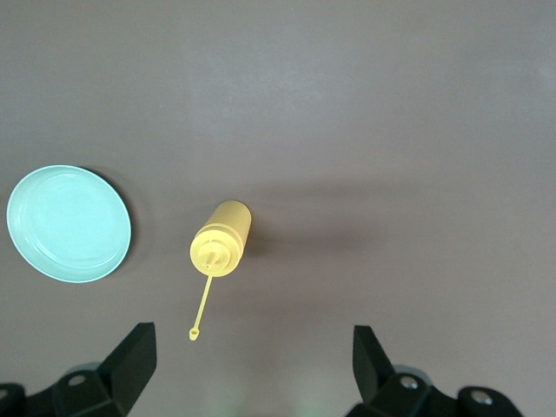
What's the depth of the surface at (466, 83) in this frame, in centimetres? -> 51.7 cm.
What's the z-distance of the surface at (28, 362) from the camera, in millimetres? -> 628 mm.
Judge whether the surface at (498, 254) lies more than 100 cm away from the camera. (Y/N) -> N.
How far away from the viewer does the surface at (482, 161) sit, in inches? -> 21.5 in.
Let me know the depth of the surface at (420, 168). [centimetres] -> 54.7 cm.
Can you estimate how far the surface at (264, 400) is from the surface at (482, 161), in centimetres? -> 58.8 cm.
